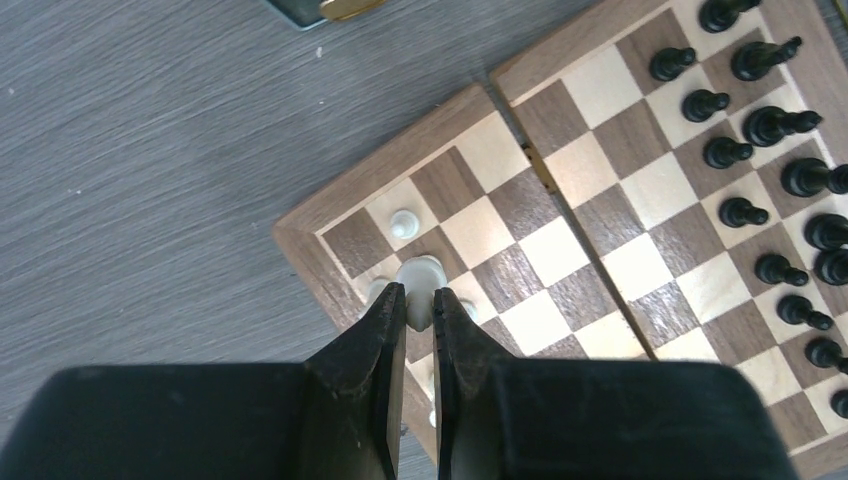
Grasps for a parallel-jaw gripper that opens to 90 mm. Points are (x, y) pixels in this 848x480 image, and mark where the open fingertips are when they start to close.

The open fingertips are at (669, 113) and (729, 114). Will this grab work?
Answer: Yes

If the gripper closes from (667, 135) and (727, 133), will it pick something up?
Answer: No

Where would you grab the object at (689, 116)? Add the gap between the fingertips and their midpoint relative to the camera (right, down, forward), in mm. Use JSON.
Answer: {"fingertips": [[699, 135], [703, 76]], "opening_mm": 28, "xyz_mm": [135, -66, 208]}

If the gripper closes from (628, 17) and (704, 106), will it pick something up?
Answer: No

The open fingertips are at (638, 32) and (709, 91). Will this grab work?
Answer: No

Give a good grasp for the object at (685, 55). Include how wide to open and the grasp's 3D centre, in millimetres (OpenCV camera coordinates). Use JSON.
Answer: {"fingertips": [[625, 93], [717, 41]], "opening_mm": 47, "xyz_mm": [119, -84, 206]}

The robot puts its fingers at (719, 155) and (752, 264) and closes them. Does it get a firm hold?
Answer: No

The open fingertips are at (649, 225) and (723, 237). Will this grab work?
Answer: No

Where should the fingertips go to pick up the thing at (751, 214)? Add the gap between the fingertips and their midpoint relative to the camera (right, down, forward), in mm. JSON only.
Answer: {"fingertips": [[700, 205], [777, 217]], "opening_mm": 38, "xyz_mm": [159, -16, 216]}

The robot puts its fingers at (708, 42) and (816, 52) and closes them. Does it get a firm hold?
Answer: Yes

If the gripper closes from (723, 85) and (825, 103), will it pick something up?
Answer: No

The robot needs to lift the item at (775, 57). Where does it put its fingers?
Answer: [[724, 53], [792, 66]]

